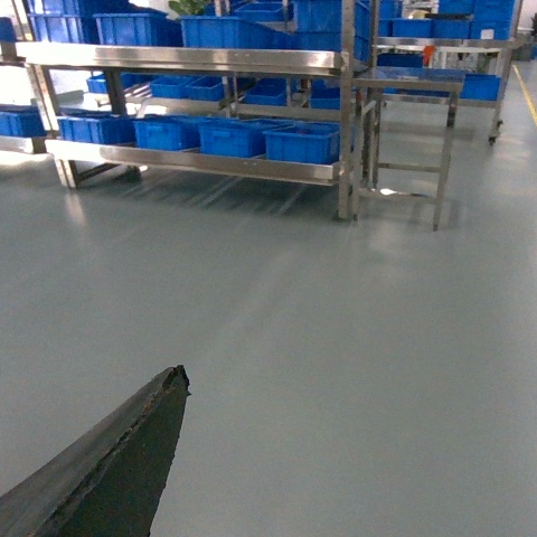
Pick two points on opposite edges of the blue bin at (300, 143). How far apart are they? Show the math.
Actual size ≈ 40.0 cm
Edges: (266, 143), (339, 143)
Apparent size = 339 - 266 = 73 px
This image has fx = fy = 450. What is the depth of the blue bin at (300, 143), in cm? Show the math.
Depth = focal length * actual size / apparent size = 450 * 40.0 / 73 = 246.6 cm
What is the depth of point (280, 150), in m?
2.424
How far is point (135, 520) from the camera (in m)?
0.079
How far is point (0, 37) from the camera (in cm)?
269.1
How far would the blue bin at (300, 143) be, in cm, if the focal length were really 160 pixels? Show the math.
Depth = focal length * actual size / apparent size = 160 * 40.0 / 73 = 87.7 cm
